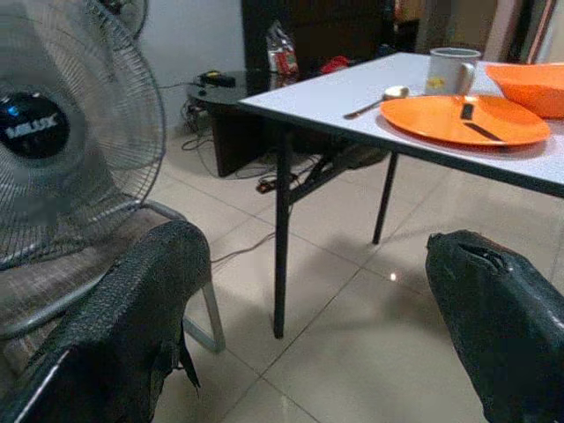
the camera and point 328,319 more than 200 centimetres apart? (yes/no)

No.

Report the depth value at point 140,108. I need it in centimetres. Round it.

Somewhere near 64 centimetres.

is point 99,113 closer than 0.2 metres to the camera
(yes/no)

No.

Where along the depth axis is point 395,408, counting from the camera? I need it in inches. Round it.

The depth is 33 inches.

